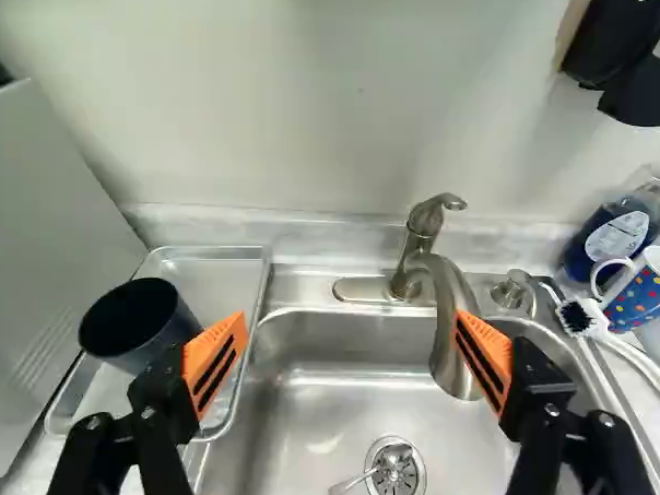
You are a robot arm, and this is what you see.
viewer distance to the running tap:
Not found.
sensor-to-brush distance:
38.9 cm.
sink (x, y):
(316,422)
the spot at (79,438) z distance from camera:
9.7 cm.
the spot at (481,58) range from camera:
31.3 cm.
